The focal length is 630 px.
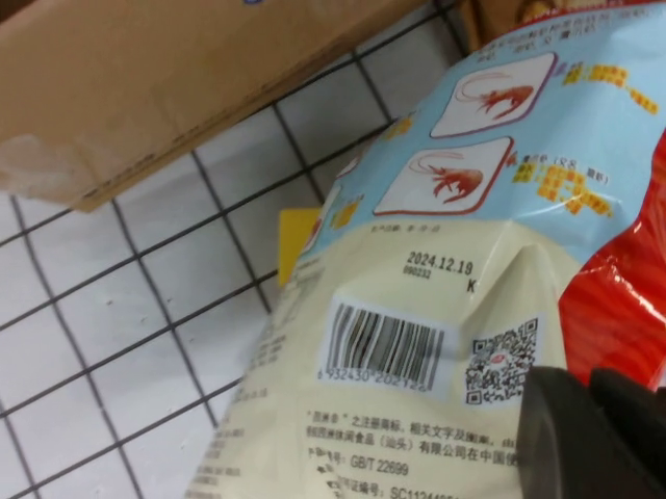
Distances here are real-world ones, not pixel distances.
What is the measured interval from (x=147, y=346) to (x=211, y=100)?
0.13m

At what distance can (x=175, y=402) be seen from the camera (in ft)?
1.04

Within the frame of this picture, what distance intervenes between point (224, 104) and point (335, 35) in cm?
6.1

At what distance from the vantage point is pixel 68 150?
0.26 meters

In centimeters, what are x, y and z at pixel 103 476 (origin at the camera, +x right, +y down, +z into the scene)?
(-11.3, 10.9, 31.6)

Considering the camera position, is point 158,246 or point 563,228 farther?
point 158,246

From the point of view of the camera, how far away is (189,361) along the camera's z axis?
0.32 m

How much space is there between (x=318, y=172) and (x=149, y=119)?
0.09 metres

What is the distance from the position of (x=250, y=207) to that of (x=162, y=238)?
0.05 m

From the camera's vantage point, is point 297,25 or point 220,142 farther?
point 220,142

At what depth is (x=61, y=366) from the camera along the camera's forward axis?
32.5 cm

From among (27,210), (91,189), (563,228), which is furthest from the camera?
(27,210)

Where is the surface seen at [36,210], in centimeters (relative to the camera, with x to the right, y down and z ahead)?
(-15.6, -2.5, 33.8)

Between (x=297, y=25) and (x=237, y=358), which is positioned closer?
(x=297, y=25)

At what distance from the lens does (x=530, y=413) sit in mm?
108

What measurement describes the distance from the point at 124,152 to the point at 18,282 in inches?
4.15

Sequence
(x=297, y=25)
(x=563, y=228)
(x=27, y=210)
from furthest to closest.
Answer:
1. (x=27, y=210)
2. (x=297, y=25)
3. (x=563, y=228)

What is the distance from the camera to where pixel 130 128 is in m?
0.27

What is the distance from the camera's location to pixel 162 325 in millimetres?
323

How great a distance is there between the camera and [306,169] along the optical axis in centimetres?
32.6

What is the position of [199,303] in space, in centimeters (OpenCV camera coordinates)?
(-6.7, 2.3, 32.3)

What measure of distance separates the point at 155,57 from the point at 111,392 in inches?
6.92

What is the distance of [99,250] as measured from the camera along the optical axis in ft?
1.09
